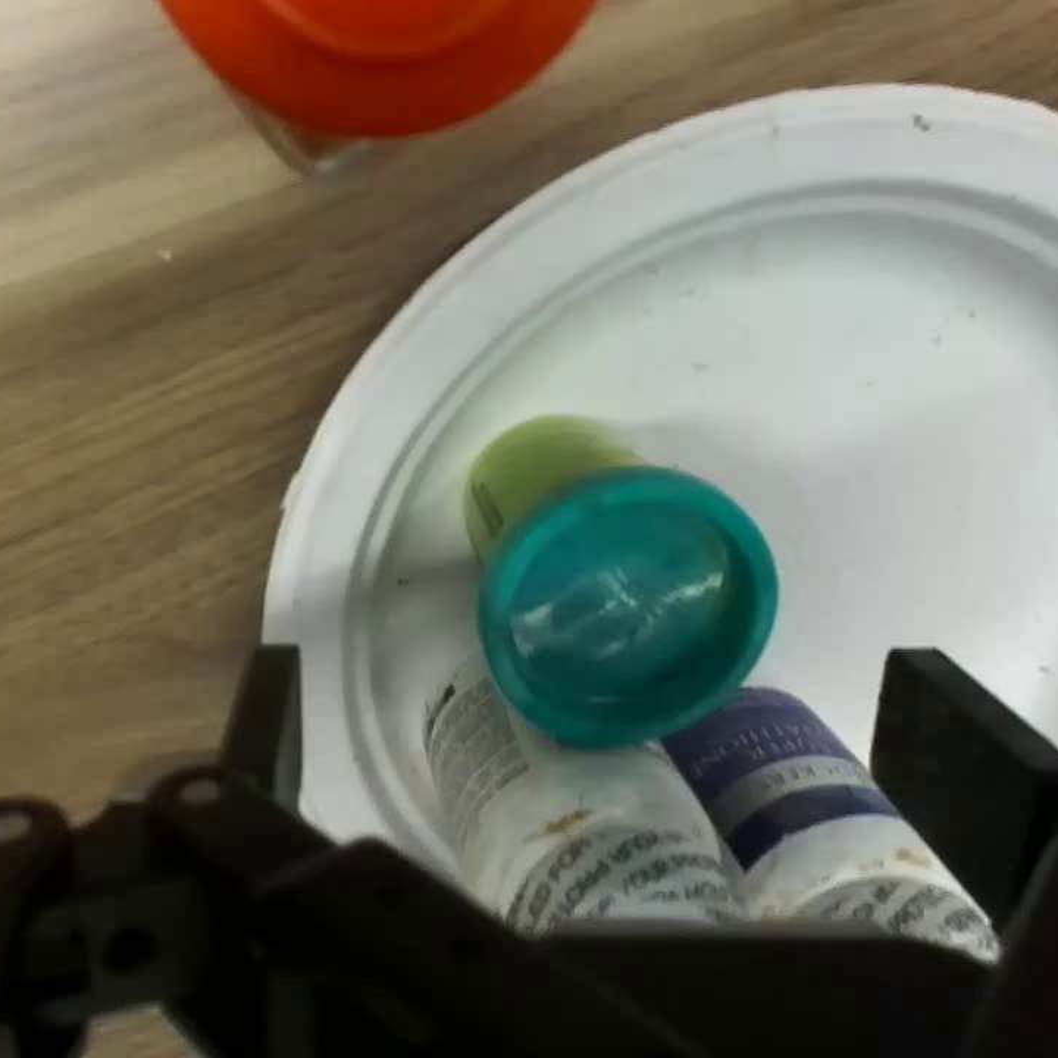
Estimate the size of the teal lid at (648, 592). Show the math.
Physical size ≈ 4.9 cm
Edge pixels: (498, 687), (756, 526)
Size in pixels = √((756 - 498)² + (687 - 526)²) = 304 px
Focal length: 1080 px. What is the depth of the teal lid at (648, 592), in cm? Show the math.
Distance from the camera = focal length · physical size / size in pixels = 1080 · 4.9 / 304 = 17.4 cm
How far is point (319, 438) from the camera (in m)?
0.20
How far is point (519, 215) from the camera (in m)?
0.19
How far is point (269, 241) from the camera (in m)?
0.20
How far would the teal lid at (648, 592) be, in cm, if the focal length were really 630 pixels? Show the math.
Distance from the camera = focal length · physical size / size in pixels = 630 · 4.9 / 304 = 10.2 cm
